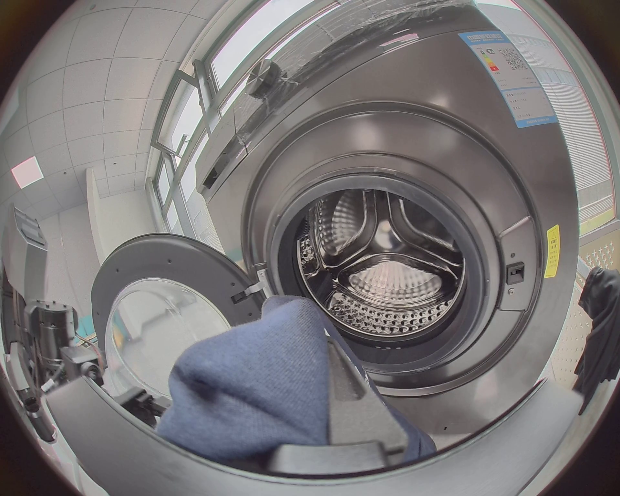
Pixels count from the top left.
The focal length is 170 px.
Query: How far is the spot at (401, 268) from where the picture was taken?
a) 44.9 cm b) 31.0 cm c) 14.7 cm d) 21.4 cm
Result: a)
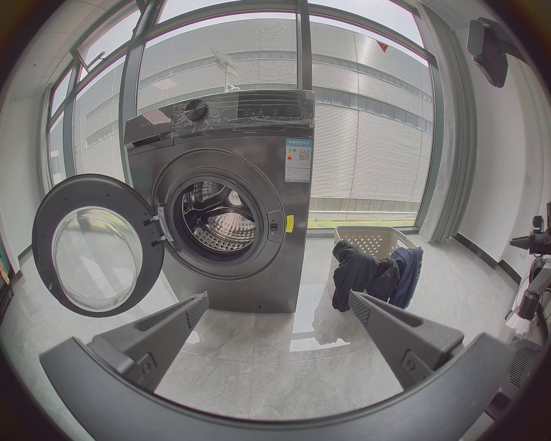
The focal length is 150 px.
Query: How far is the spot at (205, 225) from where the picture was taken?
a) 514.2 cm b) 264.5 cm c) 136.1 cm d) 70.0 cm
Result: d)
